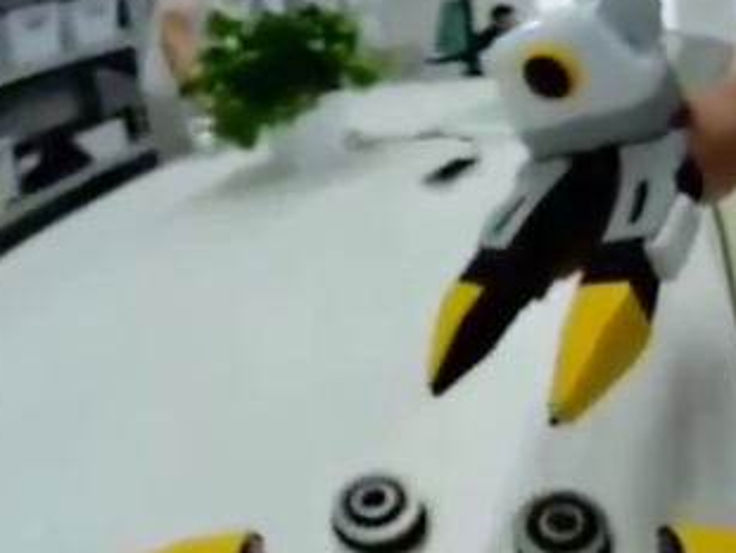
Is it the case that pixel x=509, y=207 lies farther from the camera than pixel x=55, y=288? Return a boolean. false
Of the two, pixel x=276, y=312 and pixel x=143, y=145, which one is farther back? pixel x=143, y=145
Which object has the greater depth, pixel x=46, y=164 or pixel x=202, y=259? pixel x=46, y=164
Give the 3D distance separating pixel x=46, y=164 and pixel x=55, y=288. Give it in m. Round it. 1.85
i need the depth for pixel x=490, y=293
Give it in m. Round it. 0.20
